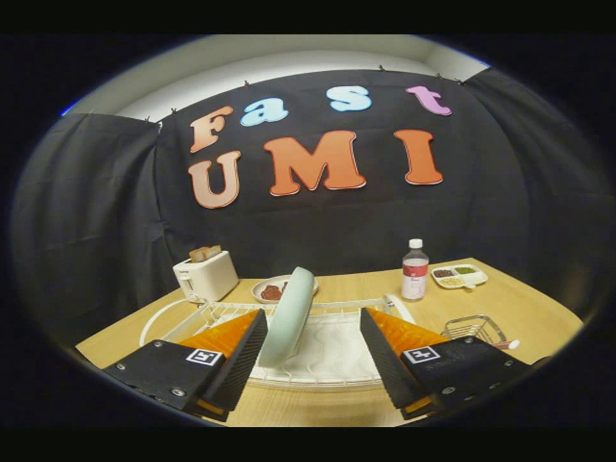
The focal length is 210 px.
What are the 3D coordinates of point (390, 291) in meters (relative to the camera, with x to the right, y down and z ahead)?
(0.229, 0.190, 0.528)

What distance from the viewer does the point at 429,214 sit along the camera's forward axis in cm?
65.1

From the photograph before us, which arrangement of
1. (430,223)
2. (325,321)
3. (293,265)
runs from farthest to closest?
(293,265) > (430,223) > (325,321)

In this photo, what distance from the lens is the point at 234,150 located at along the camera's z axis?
746 mm

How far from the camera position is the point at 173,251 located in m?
0.902

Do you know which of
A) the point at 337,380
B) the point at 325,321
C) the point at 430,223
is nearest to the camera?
the point at 337,380

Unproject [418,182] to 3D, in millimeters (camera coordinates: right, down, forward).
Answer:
(379, -196, 640)

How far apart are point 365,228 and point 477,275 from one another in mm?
417

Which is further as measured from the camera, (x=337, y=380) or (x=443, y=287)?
(x=443, y=287)

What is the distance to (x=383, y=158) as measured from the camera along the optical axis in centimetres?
64.9

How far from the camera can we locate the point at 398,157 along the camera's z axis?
63.8 cm

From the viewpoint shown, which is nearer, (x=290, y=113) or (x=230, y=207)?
(x=290, y=113)

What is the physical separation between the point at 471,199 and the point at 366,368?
0.738 meters

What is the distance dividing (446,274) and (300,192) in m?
0.568

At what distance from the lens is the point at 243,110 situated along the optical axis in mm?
707

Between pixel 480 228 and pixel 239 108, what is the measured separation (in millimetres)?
1115

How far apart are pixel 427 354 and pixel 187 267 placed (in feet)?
2.071

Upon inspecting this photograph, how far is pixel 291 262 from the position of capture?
0.779m

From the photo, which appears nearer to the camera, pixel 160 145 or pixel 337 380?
pixel 337 380

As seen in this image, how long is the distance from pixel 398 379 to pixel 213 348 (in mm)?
90

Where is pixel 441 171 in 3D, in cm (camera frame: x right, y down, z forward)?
(47.6, -24.8, 61.4)

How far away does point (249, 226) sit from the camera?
78.7cm

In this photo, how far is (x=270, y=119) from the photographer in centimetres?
69.6
